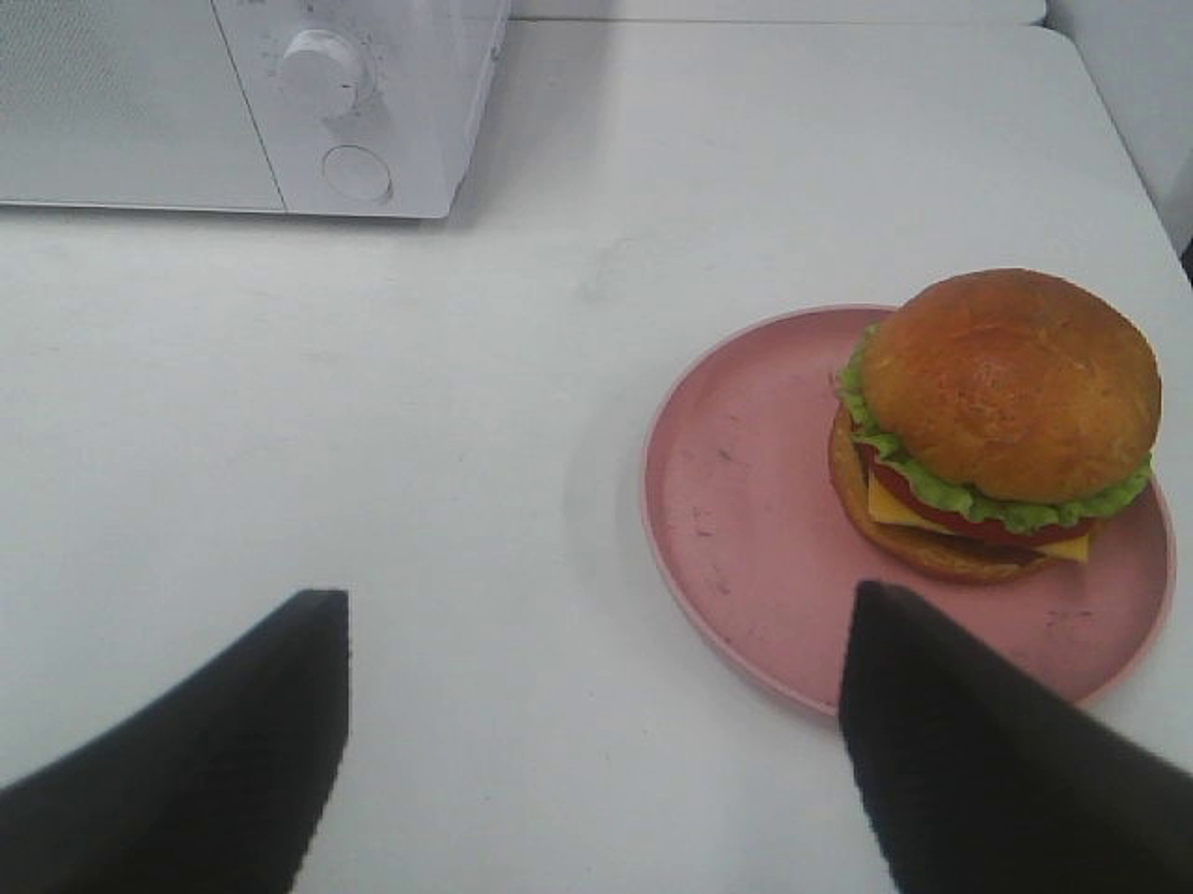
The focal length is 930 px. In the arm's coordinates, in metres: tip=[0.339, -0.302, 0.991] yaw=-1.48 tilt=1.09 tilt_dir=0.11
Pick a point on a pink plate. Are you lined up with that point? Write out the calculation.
Pink plate: pixel (746, 503)
Going straight down, the gripper lands: below the image
Offset right in the image ≈ 0.060 m
Offset up in the image ≈ 0.165 m
Image right, in the arm's axes = (cos(yaw), sin(yaw)) = (cos(-1.48), sin(-1.48)) = (0.091, -0.996)
Image up, in the arm's axes = (-sin(yaw), cos(yaw)) = (0.996, 0.091)
Move = offset right × image right + offset up × image up = 0.060 × (0.091, -0.996) + 0.165 × (0.996, 0.091) = (0.170, -0.045) m
Target = tip + move = (0.339, -0.302) + (0.170, -0.045) = (0.509, -0.347) m
Distance to move = √(0.170² + (-0.045)²) = 0.176 m
Lined up (within 0.02 m)? 0.176 ≥ 0.02, so no
